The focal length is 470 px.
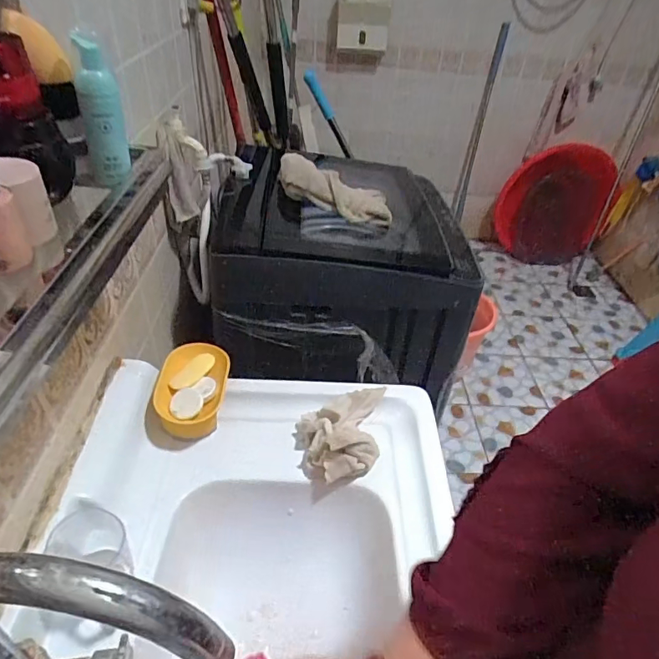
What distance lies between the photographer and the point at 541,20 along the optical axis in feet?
6.637

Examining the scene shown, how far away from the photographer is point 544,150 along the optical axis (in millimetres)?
2518

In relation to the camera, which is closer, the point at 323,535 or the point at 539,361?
the point at 323,535

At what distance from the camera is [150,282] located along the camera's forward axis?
91.6cm

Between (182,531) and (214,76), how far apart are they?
45.62 inches

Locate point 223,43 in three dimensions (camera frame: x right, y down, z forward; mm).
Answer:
(-275, -740, 1217)

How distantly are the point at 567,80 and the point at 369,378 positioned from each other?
6.873 ft

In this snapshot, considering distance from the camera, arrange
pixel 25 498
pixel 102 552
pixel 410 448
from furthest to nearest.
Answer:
pixel 410 448, pixel 102 552, pixel 25 498

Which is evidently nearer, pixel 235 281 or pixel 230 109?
pixel 235 281

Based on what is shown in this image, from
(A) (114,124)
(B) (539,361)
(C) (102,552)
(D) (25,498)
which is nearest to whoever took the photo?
(A) (114,124)

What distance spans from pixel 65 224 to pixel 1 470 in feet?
0.943

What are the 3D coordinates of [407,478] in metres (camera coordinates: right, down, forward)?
(0.114, 0.218, 0.691)

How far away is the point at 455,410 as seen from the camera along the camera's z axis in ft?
6.072

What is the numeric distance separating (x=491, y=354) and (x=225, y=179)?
1.488m

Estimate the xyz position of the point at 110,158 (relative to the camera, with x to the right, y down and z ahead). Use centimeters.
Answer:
(-20.9, -16.4, 44.9)

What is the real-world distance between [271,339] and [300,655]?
1.735ft

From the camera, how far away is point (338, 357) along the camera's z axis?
969 mm

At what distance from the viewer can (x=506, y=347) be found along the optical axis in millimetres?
2203

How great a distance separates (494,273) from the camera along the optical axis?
267.9cm

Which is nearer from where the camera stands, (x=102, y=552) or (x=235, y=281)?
(x=102, y=552)

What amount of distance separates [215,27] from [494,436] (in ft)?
5.081

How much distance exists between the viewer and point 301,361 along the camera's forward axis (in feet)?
3.189

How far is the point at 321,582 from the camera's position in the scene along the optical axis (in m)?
0.637
